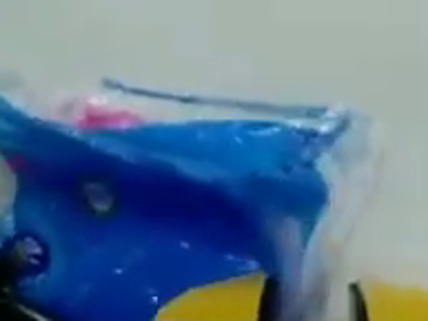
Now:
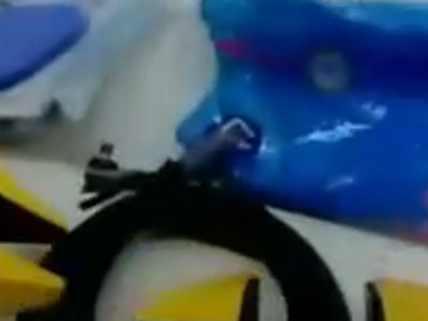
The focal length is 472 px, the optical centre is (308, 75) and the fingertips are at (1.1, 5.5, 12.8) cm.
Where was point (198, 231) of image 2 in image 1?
out of view
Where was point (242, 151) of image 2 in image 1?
[34, 267]
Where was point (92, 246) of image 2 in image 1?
out of view
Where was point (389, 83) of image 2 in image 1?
[149, 209]
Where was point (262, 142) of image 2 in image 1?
[51, 260]
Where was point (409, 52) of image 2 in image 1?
[161, 183]
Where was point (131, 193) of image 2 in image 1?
out of view
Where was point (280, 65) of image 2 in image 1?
[60, 187]
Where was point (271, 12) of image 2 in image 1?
[41, 143]
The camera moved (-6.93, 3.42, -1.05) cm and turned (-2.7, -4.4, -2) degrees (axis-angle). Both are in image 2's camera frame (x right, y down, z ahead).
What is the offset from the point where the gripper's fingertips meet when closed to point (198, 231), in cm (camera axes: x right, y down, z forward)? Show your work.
In image 1: out of view, so can't triangulate
Depth by eye ≈ 14.9 cm
Right of the camera ≈ -3.7 cm
Down from the camera ≈ 5.2 cm
From the fingertips = (right, down, depth) - fingertips = (-3.7, 5.2, 14.9) - (1.1, 5.5, 12.8) = (-4.8, -0.3, 2.1) cm
Between the fingers? no
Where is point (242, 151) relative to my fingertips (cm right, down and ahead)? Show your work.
In image 1: (34, 267)
Lens distortion: too large to triangulate
Depth by eye ≈ 16.1 cm
Right of the camera = (x - centre x) × depth / focal length = (242 - 308) × 16.1 / 472 = -2.3 cm
Down from the camera = (y - centre y) × depth / focal length = (151 - 75) × 16.1 / 472 = 2.6 cm
From the fingertips = (right, down, depth) - fingertips = (-2.3, 2.6, 16.1) - (1.1, 5.5, 12.8) = (-3.4, -2.9, 3.3) cm
Between the fingers? no
